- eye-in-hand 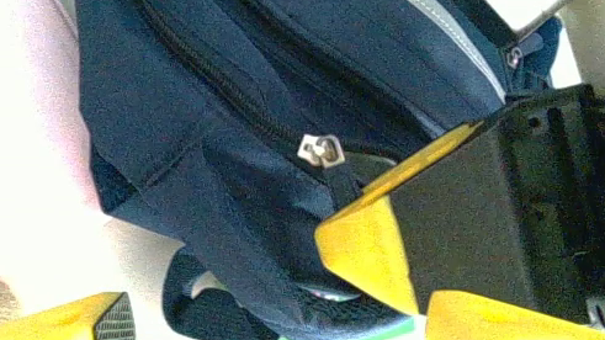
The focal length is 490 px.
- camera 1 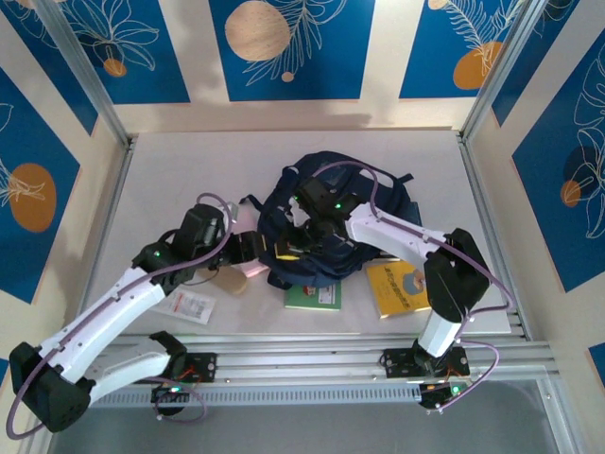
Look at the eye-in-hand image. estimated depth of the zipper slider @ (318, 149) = 17.9 centimetres
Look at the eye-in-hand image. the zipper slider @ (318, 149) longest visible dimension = 1.7 centimetres
